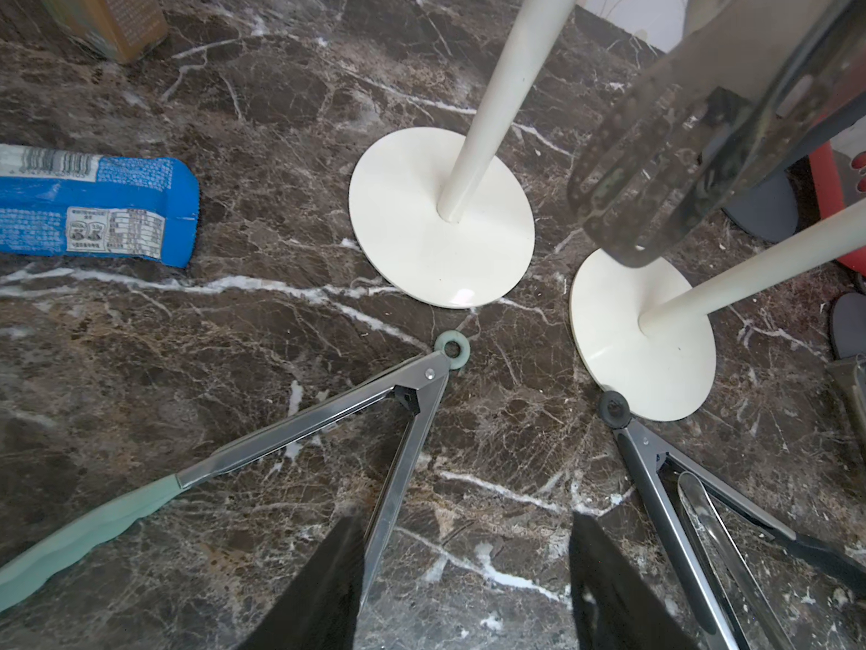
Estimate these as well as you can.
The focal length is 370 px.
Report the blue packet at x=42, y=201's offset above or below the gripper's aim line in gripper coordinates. 5.7 cm up
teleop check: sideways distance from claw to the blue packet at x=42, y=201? 21.0 cm to the left
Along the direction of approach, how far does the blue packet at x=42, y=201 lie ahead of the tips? 12.9 cm
